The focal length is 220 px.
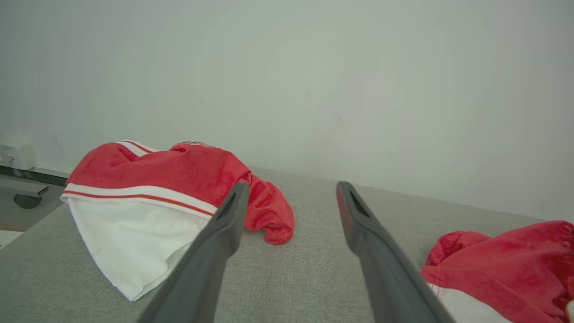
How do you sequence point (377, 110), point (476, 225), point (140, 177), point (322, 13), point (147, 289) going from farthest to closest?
point (377, 110)
point (322, 13)
point (476, 225)
point (140, 177)
point (147, 289)

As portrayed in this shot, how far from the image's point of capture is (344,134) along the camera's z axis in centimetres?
64.9

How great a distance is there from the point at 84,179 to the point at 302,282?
0.751 ft

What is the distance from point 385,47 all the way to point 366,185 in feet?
1.346

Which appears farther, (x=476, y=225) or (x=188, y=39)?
(x=188, y=39)

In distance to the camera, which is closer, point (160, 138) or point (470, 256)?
point (470, 256)

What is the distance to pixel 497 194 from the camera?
74.1 cm

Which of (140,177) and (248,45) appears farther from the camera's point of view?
(248,45)

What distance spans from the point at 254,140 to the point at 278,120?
0.096 metres

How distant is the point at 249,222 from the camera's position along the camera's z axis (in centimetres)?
23.7

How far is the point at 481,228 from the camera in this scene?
0.369 m

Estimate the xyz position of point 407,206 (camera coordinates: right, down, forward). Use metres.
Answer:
(0.214, 0.088, 0.388)

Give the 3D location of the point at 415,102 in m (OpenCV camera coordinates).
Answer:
(0.358, -0.153, 0.608)

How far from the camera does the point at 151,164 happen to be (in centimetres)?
21.9

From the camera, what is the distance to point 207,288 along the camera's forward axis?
2.47 inches

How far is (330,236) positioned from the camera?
0.268m

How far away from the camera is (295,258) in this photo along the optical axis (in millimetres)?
230

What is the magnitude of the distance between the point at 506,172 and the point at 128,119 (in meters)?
1.207

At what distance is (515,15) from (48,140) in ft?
4.554

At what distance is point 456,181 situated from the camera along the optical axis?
720mm

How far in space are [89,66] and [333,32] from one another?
2.137 ft

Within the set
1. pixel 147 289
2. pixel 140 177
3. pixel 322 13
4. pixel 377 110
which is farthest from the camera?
pixel 377 110

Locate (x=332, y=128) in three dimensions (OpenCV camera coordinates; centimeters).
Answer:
(13.3, -8.3, 64.1)
